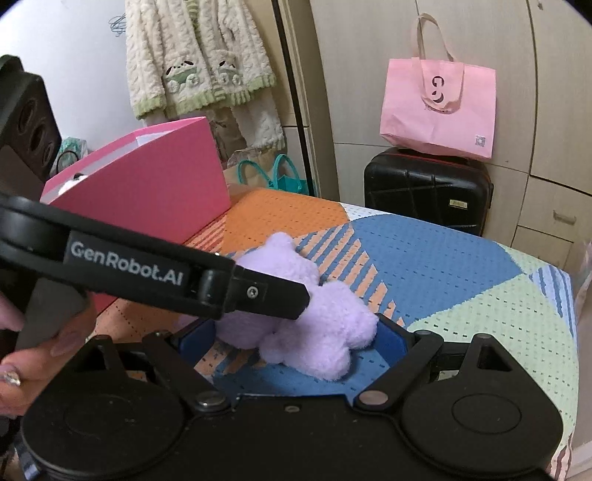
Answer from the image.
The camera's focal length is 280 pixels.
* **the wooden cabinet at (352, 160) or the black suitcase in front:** the black suitcase
